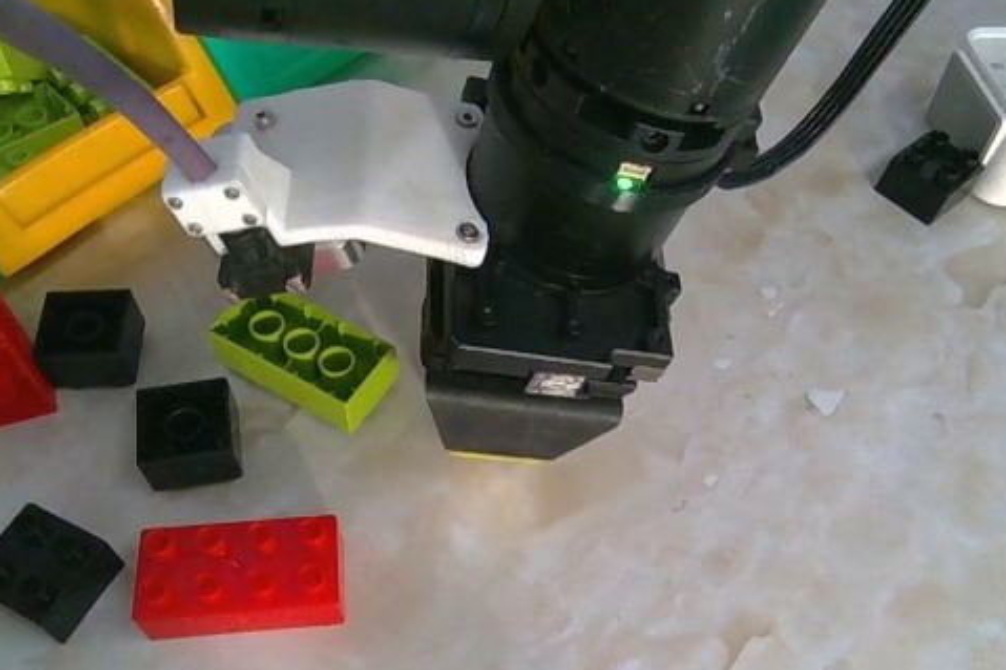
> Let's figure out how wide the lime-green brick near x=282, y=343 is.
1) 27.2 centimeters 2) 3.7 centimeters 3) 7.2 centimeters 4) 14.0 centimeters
2
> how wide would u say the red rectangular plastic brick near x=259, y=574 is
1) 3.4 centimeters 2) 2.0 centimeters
1
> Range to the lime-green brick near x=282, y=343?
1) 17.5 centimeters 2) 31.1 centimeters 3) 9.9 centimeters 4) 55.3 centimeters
2
